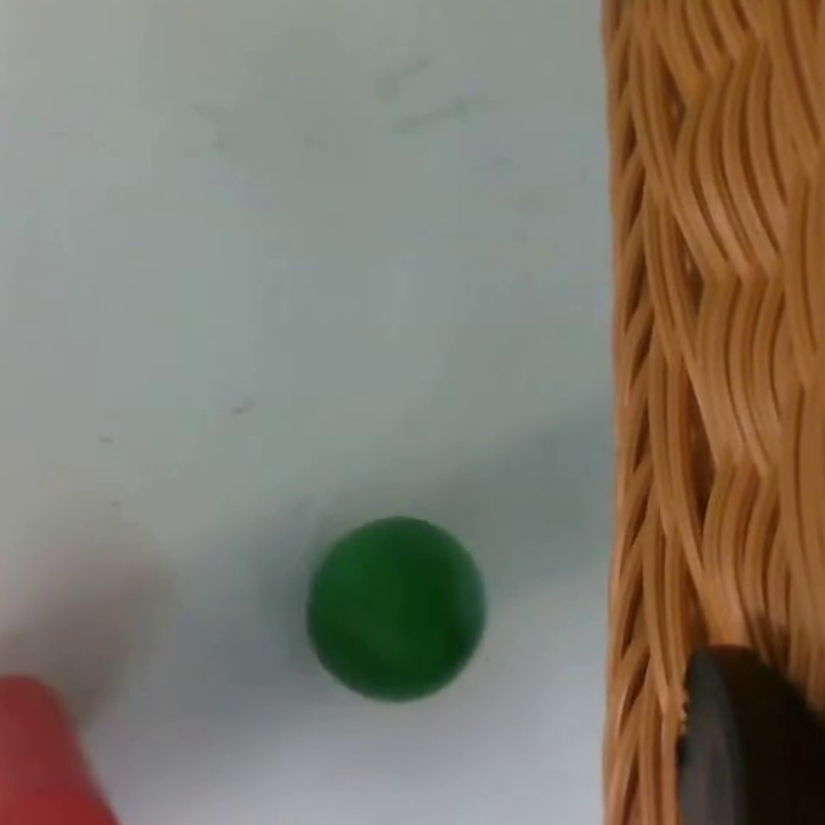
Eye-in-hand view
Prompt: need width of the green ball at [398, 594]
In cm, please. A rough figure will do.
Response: 4 cm

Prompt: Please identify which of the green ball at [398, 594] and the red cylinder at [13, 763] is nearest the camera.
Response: the red cylinder

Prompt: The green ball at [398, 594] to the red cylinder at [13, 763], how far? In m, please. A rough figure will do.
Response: 0.09 m

